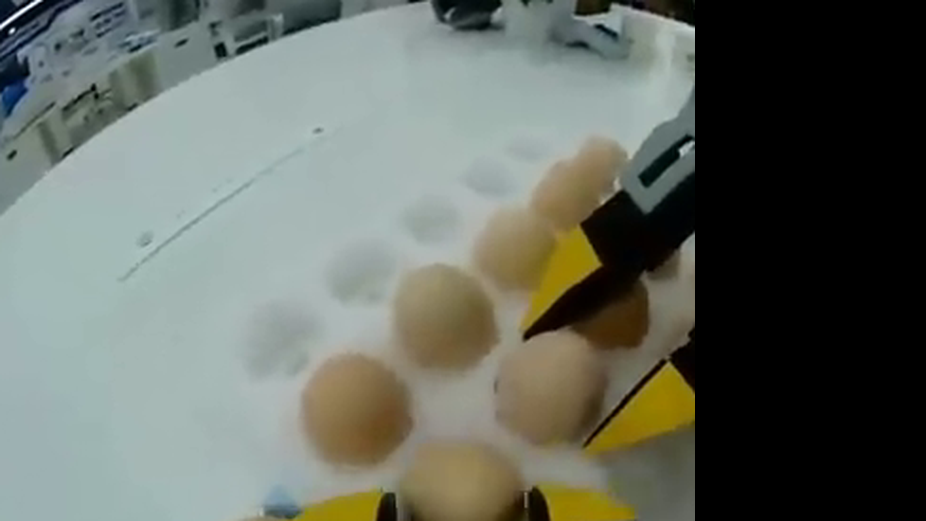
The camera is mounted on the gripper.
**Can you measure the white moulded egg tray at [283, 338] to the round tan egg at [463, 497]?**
0.112 m

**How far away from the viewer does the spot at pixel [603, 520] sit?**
0.061 m

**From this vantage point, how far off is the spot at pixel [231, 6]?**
2.401 m

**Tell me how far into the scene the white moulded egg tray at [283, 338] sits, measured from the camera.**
0.185 m

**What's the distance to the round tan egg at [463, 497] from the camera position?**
0.095 m

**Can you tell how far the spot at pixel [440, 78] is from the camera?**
0.481 m

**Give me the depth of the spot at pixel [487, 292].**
0.172 m

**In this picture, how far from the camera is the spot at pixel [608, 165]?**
0.204 m

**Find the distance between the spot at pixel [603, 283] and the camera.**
0.125 m

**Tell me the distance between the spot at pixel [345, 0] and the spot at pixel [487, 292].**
2.698 m

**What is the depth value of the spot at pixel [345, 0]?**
2.254 m

